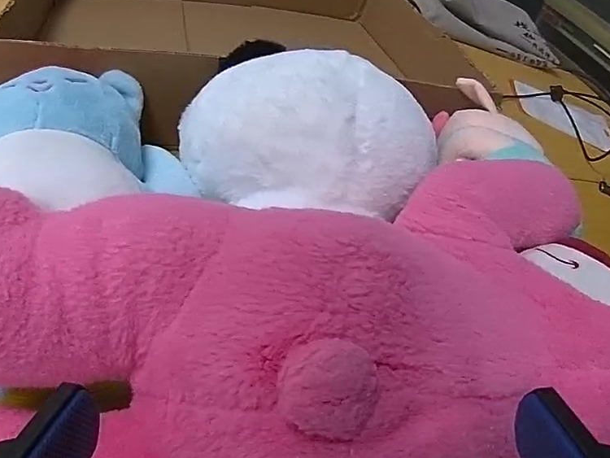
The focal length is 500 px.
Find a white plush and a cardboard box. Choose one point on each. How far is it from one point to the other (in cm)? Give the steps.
White plush: pixel (294, 130), depth: about 25.3 cm
Cardboard box: pixel (154, 13), depth: about 54.6 cm
Offset across the image: about 28.2 cm
Depth offset = 54.6 - 25.3 = 29.3 cm
Distance = sqrt(offset across the image^2 + depth offset^2) = sqrt(28.2^2 + 29.3^2) = 40.7 cm
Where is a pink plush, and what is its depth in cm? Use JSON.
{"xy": [331, 376], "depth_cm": 12.8}
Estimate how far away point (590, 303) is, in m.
0.209
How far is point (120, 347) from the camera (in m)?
0.152
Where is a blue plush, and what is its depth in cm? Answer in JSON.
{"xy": [100, 108], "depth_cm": 25.5}
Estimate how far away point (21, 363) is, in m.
0.144
